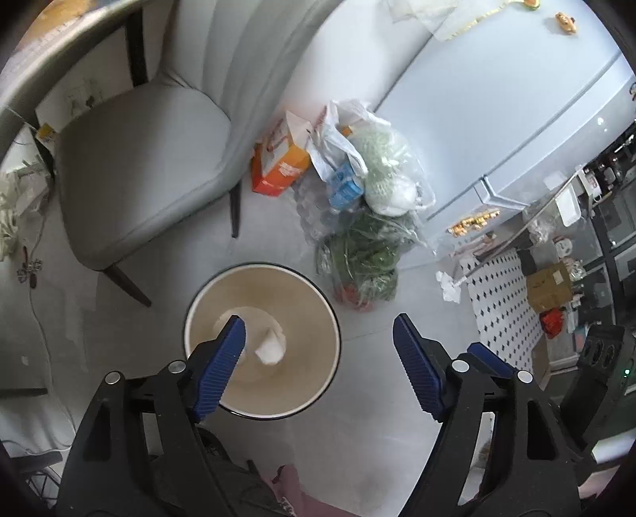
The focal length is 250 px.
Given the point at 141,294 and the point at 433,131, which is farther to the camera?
the point at 433,131

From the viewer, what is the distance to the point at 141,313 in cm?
60.4

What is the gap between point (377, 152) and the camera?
60.9 cm

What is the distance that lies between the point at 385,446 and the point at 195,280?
966mm

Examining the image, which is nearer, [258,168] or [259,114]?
[259,114]

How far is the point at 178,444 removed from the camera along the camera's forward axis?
44 millimetres

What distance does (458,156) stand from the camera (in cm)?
55.5

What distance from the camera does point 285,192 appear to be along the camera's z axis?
966 mm

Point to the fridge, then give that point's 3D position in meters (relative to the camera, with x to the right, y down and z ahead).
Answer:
(497, 99), at (0.453, -0.392, 0.392)

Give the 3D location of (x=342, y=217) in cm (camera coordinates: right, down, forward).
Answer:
(8.0, -11.7, 76.2)

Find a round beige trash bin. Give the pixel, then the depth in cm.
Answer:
(306, 306), 43.9 cm

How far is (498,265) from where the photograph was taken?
1.511 m

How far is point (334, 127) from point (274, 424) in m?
0.934

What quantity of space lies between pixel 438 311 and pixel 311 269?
2.240 ft

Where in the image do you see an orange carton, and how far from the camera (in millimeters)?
(282, 166), 780 millimeters

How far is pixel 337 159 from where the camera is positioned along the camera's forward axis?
2.284ft

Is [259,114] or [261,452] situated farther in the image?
[261,452]

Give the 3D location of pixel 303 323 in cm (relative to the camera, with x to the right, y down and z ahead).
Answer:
(-2.7, 13.8, 47.9)

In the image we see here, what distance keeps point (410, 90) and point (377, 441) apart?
4.245 feet

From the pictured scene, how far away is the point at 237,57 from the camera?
349 millimetres
